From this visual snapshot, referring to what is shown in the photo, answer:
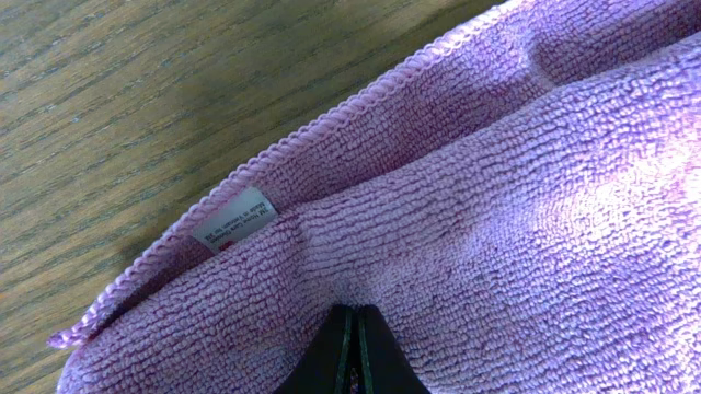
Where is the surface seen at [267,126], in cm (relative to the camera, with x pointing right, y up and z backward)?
(-2.3, 1.9, -9.6)

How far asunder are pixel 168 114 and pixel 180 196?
2.2 centimetres

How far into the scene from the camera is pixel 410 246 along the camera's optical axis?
0.276 feet

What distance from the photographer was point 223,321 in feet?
0.275

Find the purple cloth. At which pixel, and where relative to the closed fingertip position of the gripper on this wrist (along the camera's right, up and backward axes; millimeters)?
(481,219), offset (31, 29, 13)

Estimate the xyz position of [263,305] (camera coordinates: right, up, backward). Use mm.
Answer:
(-22, -26, -85)

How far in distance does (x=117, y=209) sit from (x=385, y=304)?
76 millimetres

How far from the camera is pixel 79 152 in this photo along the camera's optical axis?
0.095 m

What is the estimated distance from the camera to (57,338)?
9.0 centimetres

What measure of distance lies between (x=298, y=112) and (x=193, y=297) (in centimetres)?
5.3

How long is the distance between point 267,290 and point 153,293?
3.1cm

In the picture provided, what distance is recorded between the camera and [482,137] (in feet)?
0.272

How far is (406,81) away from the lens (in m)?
0.089

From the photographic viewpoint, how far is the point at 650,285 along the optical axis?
0.278 feet

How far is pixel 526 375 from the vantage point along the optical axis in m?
0.085
